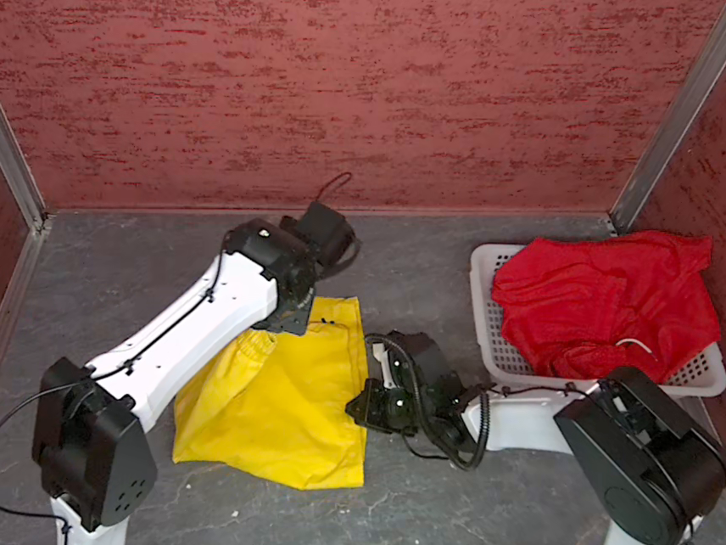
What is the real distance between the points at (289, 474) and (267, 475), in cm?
3.2
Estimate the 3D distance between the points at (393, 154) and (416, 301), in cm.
28.0
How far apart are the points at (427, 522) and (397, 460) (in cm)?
9.6
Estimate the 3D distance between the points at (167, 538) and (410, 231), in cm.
71.0
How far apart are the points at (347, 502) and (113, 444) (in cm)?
50.3
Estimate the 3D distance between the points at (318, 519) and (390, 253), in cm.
51.8
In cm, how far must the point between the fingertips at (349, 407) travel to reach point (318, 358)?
9.6
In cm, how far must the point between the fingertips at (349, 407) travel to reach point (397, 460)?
10.8
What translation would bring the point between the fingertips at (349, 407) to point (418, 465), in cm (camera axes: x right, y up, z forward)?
10.0, -7.5, -5.0
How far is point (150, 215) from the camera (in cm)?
123.4
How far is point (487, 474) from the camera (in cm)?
90.5
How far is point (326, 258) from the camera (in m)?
0.68
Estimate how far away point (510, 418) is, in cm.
65.0
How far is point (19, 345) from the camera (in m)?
1.05
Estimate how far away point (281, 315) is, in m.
0.69
